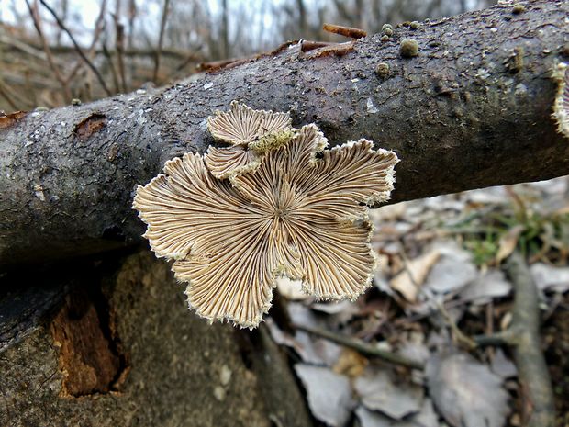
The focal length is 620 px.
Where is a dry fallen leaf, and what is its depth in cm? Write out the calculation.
Location: (388, 394)
Edges: (354, 381), (420, 407)
Span in pixels = sqrt((420 - 354)^2 + (407 - 381)^2) = 71 px
Real span: about 2.7 cm
Distance from the camera = focal length * real span / span in pixels = 620 * 2.7 / 71 = 23.6 cm
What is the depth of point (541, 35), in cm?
14.6
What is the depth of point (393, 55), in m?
0.15
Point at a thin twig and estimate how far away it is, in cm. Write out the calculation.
Location: (362, 347)
Edges: (294, 324), (424, 367)
Span in pixels = sqrt((424 - 294)^2 + (367 - 324)^2) = 137 px
Real span: about 5.6 cm
Distance from the camera = focal length * real span / span in pixels = 620 * 5.6 / 137 = 25.3 cm
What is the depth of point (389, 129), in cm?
15.2
